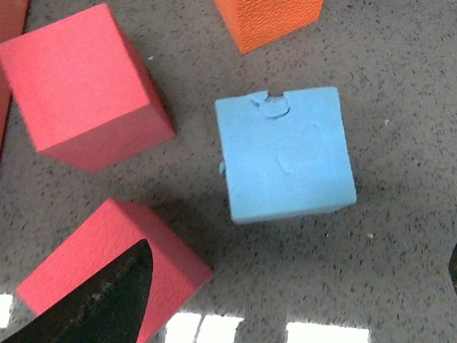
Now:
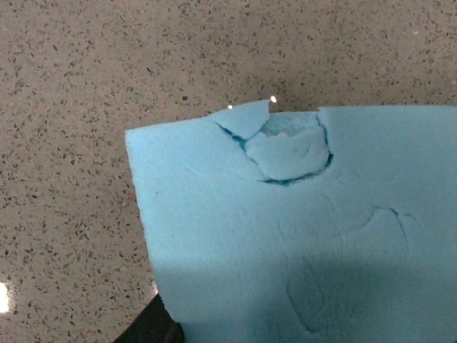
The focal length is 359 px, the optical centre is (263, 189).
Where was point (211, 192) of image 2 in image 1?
moved
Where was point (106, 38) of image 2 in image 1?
[456, 71]
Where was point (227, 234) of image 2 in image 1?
moved
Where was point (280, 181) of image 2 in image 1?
moved
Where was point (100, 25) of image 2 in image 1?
[453, 61]
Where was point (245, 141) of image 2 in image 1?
moved
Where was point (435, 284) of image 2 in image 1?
moved
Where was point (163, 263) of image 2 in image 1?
moved
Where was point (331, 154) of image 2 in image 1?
moved
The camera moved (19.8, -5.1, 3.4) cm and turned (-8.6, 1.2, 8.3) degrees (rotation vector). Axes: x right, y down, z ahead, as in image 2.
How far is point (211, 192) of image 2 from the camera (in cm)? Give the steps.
In image 1: it moved, so can't triangulate
Depth ≈ 6.5 cm
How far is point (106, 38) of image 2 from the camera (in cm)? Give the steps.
In image 1: (456, 71)
Lens distortion: small
Without the rotation = (456, 71) rotated by (8.6, -1.2, -8.3) degrees = (435, -19)
Disparity in x = 435 - 106 = 329 px
Pixels from centre = 435 - 263 = 172 px
Depth = (focal length * move right - pixels from centre * move ahead) / disparity = (359 * 19.8 - 172 * 3.4) / 329 = (7108.2 - 584.8) / 329 = 6523.4 / 329 = 19.8 cm
